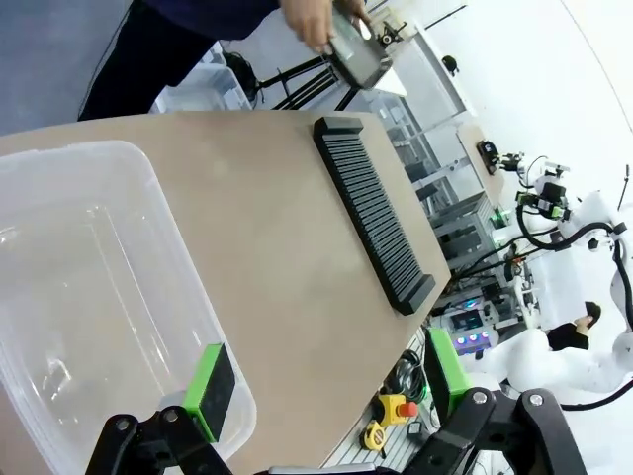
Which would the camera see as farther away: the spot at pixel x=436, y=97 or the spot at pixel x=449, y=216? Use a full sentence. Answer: Of the pair the spot at pixel x=436, y=97 and the spot at pixel x=449, y=216, the one farther out is the spot at pixel x=436, y=97.
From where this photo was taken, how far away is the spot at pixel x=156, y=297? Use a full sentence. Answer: The camera depth at the spot at pixel x=156, y=297 is 0.40 m.
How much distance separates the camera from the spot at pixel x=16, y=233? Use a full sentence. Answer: The spot at pixel x=16, y=233 has a depth from the camera of 0.29 m.
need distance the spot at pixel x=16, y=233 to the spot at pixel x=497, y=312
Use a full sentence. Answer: The distance separating the spot at pixel x=16, y=233 and the spot at pixel x=497, y=312 is roughly 2.99 m.
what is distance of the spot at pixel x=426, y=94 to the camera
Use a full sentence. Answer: The z-distance from the camera to the spot at pixel x=426, y=94 is 3.89 m.
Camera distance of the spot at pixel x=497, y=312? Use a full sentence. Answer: In camera coordinates, the spot at pixel x=497, y=312 has a depth of 2.62 m.
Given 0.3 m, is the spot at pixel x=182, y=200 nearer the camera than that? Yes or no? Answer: no
